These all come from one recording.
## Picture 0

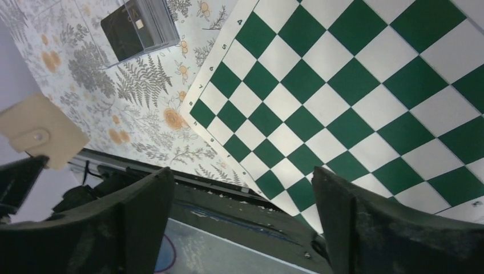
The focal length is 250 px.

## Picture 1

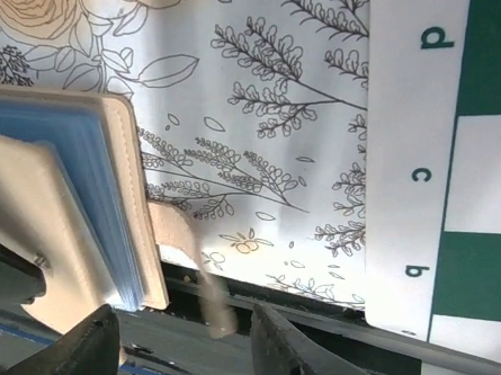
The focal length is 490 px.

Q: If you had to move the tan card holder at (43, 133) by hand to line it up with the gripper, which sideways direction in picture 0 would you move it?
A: right
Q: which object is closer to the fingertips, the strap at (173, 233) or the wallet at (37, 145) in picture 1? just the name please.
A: strap
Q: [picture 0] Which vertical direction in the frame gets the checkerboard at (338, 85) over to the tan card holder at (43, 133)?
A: down
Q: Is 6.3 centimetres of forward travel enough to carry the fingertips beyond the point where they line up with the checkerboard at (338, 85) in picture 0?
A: no
